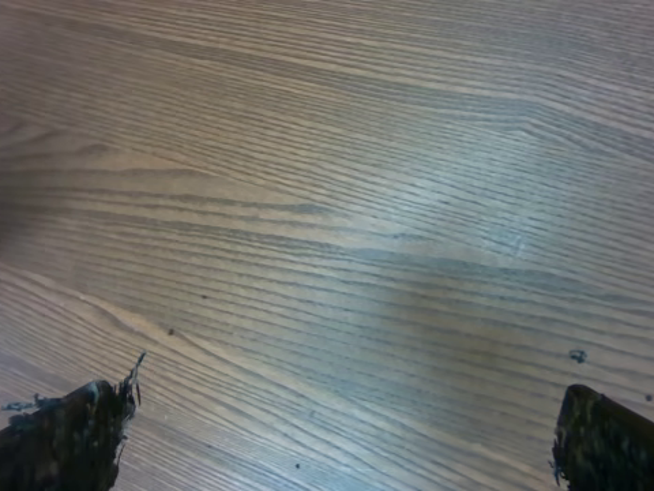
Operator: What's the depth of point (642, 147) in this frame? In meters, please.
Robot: 0.258
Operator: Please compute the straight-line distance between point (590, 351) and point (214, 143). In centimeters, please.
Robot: 29.2
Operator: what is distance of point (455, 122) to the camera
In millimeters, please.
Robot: 287
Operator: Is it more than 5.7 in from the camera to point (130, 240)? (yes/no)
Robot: Yes.
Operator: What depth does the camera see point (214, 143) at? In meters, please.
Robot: 0.333
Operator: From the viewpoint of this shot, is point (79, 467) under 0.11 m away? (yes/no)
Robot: Yes.
